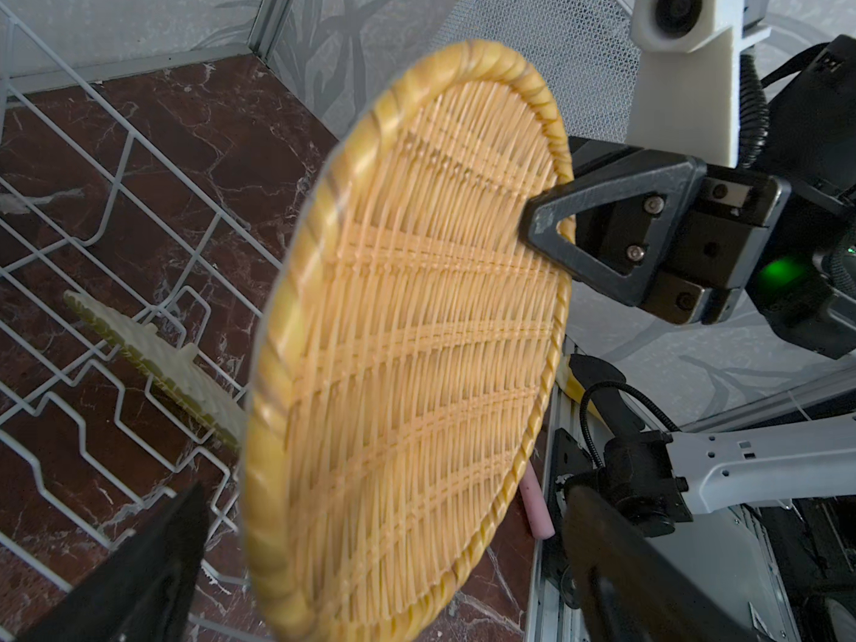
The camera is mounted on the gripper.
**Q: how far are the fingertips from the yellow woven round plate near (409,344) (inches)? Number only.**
1.8

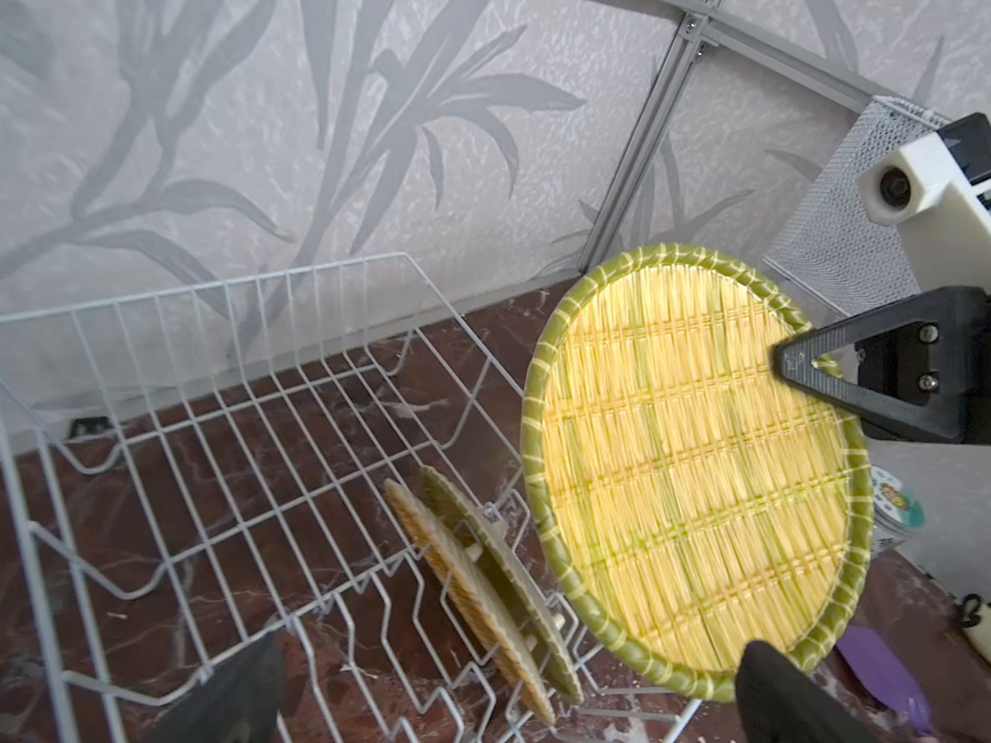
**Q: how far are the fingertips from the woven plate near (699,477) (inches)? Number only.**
5.8

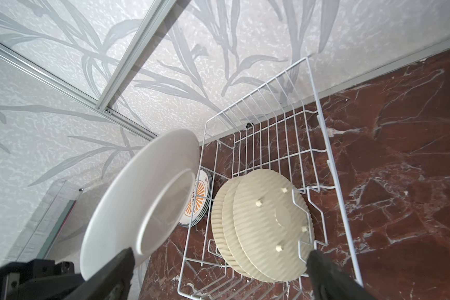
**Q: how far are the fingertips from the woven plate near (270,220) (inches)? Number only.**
8.3

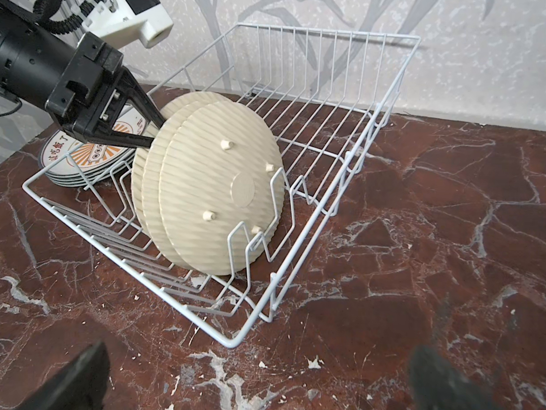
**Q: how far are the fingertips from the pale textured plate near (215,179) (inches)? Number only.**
8.0

